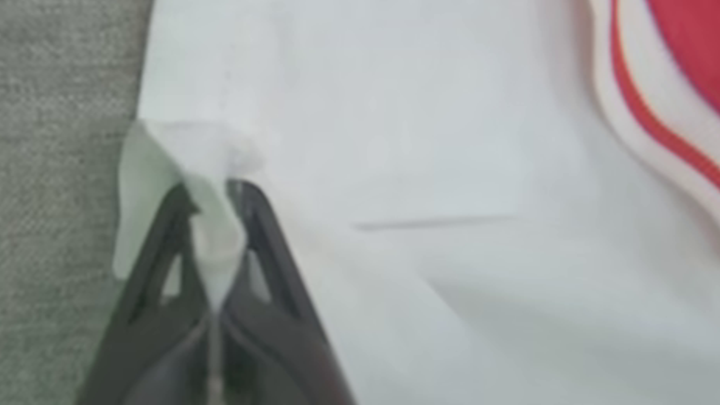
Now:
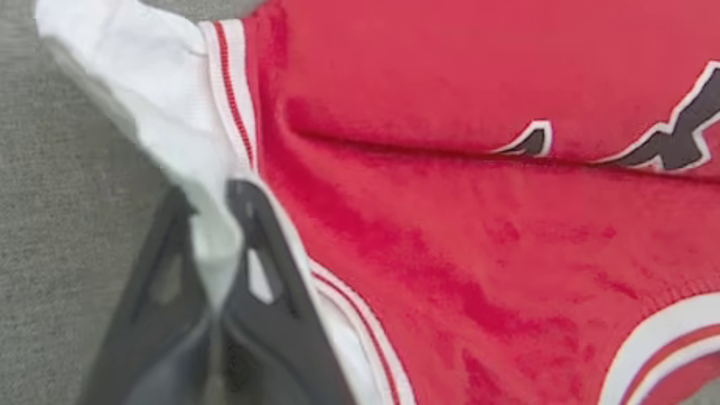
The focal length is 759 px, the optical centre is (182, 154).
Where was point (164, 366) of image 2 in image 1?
on the gripper
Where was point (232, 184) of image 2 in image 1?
on the gripper
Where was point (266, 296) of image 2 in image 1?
on the gripper
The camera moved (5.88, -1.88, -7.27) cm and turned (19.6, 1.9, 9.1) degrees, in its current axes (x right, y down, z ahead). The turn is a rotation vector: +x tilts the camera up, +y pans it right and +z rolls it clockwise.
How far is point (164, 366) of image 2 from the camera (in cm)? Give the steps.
Match in image 1: it moves with the camera, so can't triangulate
Depth by eye ~ 7.4 cm
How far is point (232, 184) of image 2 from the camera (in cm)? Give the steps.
Match in image 1: it moves with the camera, so can't triangulate
Depth by eye ~ 9.8 cm
